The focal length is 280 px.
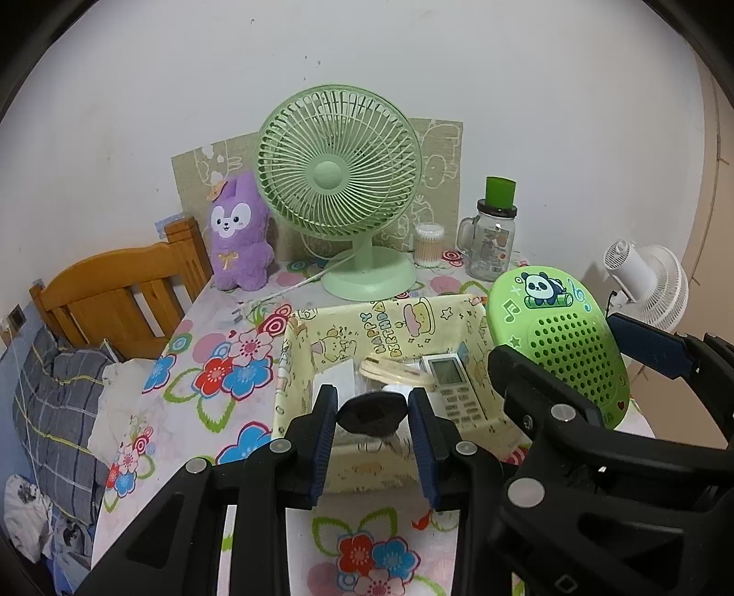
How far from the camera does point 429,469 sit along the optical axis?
0.07 meters

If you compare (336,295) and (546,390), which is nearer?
(546,390)

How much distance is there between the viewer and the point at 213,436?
0.27 m

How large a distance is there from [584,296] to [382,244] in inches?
19.79

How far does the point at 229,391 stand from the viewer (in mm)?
321

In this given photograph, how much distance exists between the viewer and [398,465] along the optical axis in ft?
0.58

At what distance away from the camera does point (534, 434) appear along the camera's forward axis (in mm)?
64

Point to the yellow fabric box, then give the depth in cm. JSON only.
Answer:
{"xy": [293, 366], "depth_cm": 23.9}

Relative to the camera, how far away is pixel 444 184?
1.671ft

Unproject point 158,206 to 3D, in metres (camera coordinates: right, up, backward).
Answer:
(-0.480, 0.261, -0.467)

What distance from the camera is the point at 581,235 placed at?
0.58 m

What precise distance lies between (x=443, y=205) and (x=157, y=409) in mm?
621

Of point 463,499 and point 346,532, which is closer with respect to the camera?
point 463,499

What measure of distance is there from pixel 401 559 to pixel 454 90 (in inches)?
26.77

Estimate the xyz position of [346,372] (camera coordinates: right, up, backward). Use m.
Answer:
(-0.023, -0.050, -0.268)

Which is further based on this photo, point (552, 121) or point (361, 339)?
point (552, 121)

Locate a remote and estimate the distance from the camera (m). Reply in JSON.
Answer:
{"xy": [452, 383], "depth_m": 0.286}

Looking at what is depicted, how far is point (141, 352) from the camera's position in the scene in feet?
2.24

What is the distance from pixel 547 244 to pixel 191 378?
0.80 metres
